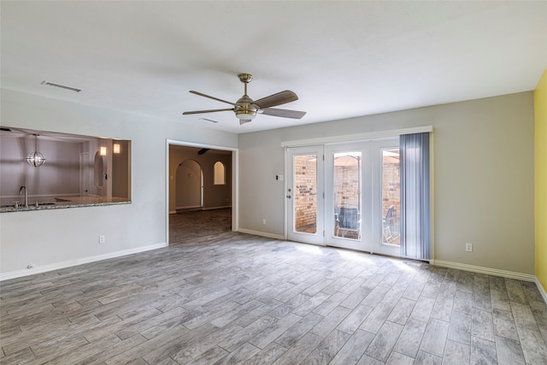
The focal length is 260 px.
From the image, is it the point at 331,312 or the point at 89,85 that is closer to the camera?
the point at 331,312

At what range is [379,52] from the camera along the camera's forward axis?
2.46 m

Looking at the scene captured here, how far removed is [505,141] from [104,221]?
6.25 metres

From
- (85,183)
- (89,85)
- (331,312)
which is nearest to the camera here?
(331,312)

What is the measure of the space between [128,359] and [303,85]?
10.7 ft

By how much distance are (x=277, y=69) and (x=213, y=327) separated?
2.66 meters

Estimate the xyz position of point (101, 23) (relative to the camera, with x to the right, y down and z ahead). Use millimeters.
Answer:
(-1339, -1236, 2021)

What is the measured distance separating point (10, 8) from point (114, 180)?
13.6 ft

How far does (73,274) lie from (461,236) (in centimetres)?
568

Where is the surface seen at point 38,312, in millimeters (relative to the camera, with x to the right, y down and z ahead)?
(-2390, 1319, 2639)

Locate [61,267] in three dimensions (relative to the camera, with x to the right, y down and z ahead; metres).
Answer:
(-3.22, 1.29, 3.94)

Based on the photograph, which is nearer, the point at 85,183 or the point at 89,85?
the point at 89,85

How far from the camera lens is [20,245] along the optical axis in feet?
11.9

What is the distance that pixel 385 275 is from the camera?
3654 mm

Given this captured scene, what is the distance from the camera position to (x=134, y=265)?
13.4 feet

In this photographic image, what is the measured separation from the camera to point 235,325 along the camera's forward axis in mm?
2408

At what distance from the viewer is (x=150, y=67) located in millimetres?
2836

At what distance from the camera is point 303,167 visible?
562 centimetres

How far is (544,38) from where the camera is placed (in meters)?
2.19

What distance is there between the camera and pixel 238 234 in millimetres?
6379

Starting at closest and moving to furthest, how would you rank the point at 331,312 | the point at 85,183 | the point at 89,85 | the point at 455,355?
1. the point at 455,355
2. the point at 331,312
3. the point at 89,85
4. the point at 85,183

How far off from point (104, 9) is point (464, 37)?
2.84 metres
